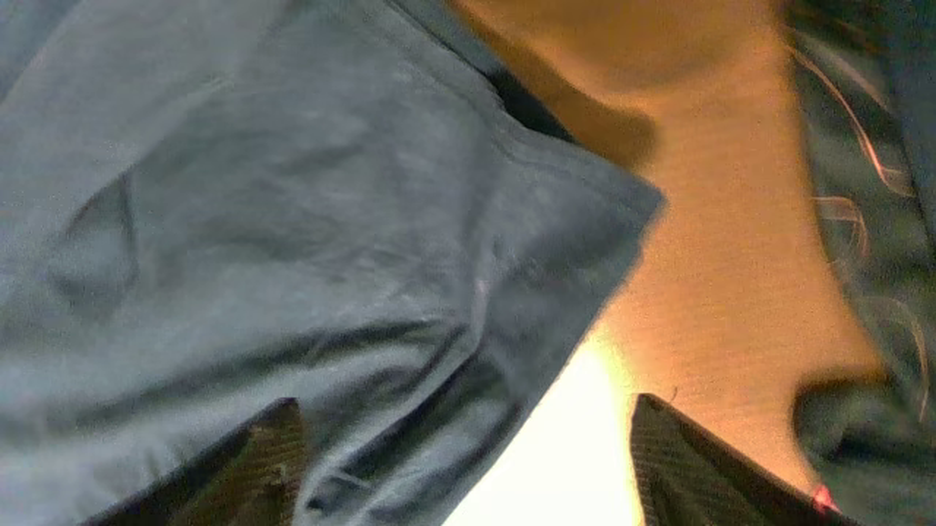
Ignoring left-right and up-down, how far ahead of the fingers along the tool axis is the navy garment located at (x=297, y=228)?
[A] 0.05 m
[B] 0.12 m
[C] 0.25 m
[B]
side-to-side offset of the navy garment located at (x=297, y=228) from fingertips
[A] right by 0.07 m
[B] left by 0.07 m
[B]
